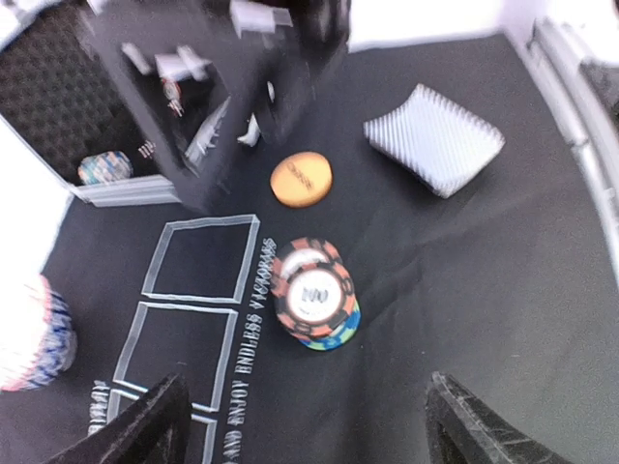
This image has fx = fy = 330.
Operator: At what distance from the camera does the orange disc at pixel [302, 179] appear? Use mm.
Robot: Roughly 256 millimetres.
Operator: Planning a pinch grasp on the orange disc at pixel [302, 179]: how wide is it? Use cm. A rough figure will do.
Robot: That'd be about 5 centimetres.
